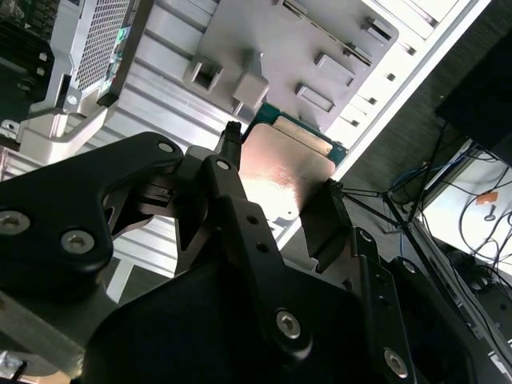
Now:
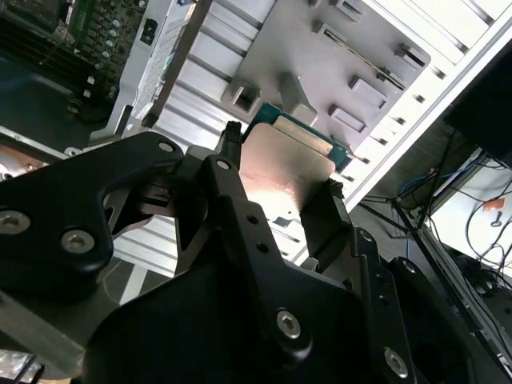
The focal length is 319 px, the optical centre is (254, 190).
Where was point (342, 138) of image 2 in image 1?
[311, 120]
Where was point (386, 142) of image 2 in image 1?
[357, 124]
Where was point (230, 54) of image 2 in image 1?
[188, 29]
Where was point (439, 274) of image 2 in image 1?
[430, 269]
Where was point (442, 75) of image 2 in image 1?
[413, 51]
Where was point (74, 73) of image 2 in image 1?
[27, 49]
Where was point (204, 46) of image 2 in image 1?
[161, 20]
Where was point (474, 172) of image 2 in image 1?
[466, 165]
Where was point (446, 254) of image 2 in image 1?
[437, 248]
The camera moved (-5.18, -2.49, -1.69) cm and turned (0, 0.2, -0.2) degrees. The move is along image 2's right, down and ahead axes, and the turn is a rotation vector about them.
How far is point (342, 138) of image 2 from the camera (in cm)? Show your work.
In image 1: (311, 120)
Lens distortion: small
Without the rotation = (311, 120) rotated by (0, -0.2, 0.2) degrees = (310, 120)
Disparity in x = 310 − 342 = -32 px
Pixels from centre = 310 − 254 = 56 px
Depth = (focal length × move right − pixels from centre × move ahead) / disparity = (319 × (-5.18) − 56 × (-1.69)) / (-32) = (-1652.42 − (-94.64)) / (-32) = -1557.78 / (-32) = 48.7 cm
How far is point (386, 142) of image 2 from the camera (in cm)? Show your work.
In image 1: (357, 124)
Lens distortion: small
Without the rotation = (357, 124) rotated by (0, -0.2, 0.2) degrees = (356, 124)
Disparity in x = 356 − 386 = -30 px
Pixels from centre = 356 − 254 = 102 px
Depth = (focal length × move right − pixels from centre × move ahead) / disparity = (319 × (-5.18) − 102 × (-1.69)) / (-30) = (-1652.42 − (-172.38)) / (-30) = -1480.04 / (-30) = 49.3 cm
